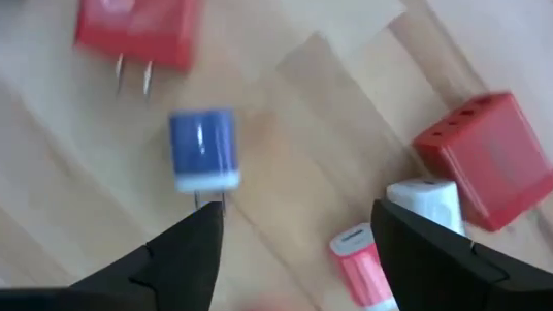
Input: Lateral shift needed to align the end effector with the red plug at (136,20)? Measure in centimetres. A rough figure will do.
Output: Left 7 cm.
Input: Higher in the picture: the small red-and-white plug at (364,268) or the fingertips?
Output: The fingertips.
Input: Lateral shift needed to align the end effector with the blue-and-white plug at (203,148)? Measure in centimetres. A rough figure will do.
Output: Left 4 cm.
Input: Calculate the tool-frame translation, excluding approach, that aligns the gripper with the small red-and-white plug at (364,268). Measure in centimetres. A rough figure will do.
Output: Right 3 cm, down 5 cm.
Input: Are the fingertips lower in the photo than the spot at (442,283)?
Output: No.
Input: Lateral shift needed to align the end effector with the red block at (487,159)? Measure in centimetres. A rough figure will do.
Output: Right 9 cm.
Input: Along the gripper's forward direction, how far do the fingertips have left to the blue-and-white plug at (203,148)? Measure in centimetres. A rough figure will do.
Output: Roughly 4 cm.
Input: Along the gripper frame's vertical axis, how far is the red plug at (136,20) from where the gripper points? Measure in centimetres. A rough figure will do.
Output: Up 6 cm.
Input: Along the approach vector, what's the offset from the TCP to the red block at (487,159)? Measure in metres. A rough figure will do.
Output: Roughly 0.05 m.
